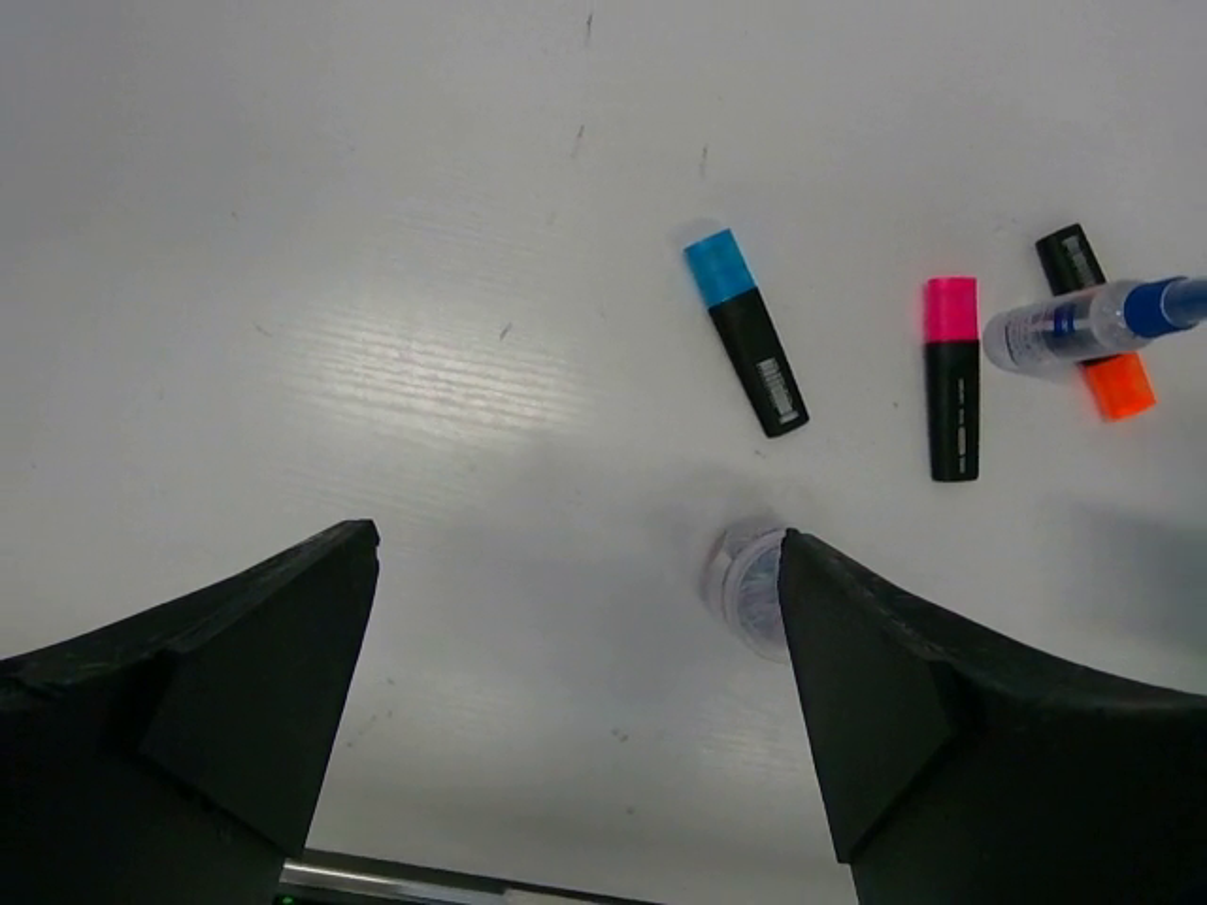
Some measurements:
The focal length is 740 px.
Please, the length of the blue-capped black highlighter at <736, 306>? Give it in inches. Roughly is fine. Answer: 4 inches.
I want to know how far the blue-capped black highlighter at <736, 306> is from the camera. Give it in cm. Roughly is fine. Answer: About 36 centimetres.
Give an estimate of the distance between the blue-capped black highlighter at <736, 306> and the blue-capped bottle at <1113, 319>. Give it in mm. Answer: It comes to 159 millimetres.
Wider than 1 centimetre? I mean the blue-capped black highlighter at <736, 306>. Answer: Yes.
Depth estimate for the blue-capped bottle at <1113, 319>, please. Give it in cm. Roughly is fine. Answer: The camera is 31 centimetres from the blue-capped bottle at <1113, 319>.
